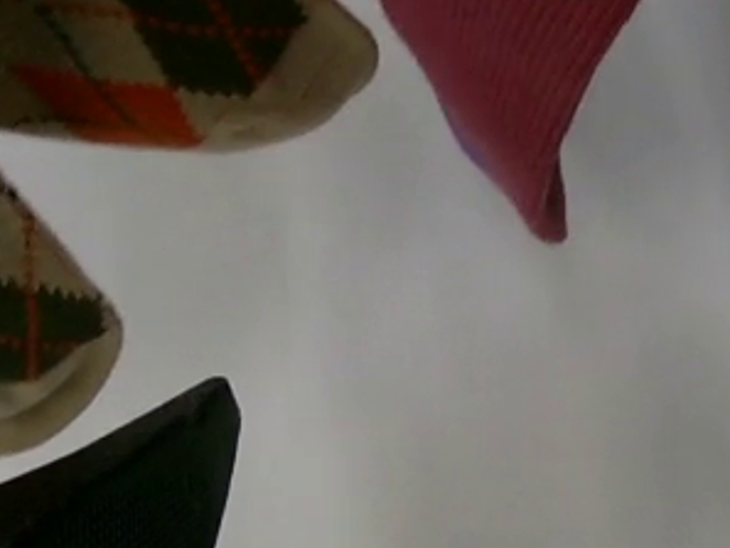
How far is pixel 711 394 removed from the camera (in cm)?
28.2

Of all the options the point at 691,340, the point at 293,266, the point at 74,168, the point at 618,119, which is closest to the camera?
the point at 691,340

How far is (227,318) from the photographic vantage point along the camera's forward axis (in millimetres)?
382

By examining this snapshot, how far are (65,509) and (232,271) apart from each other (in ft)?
0.956

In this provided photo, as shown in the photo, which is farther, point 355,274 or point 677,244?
point 355,274

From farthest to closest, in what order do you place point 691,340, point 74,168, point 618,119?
point 74,168 → point 618,119 → point 691,340

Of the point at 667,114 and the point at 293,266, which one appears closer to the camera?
the point at 667,114

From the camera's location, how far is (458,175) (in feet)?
1.159

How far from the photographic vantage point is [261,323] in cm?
37.4

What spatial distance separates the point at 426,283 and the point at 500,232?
3.2cm

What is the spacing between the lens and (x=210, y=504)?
0.143 metres

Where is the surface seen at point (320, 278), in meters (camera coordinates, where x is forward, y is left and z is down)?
(0.368, 0.015, 0.002)

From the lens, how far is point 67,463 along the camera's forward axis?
0.374 ft

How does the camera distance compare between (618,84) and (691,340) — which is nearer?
(691,340)

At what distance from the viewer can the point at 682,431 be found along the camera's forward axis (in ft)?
0.930

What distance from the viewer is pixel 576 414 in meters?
0.302

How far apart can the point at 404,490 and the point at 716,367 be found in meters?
0.110

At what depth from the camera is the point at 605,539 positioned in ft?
0.932

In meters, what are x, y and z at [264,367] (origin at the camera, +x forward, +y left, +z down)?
(0.366, 0.036, 0.034)

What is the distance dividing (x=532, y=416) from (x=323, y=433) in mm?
77

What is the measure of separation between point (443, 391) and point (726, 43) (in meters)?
0.156

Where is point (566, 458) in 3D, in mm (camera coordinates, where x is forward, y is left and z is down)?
(299, -64, 58)

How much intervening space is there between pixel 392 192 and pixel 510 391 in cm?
9.3
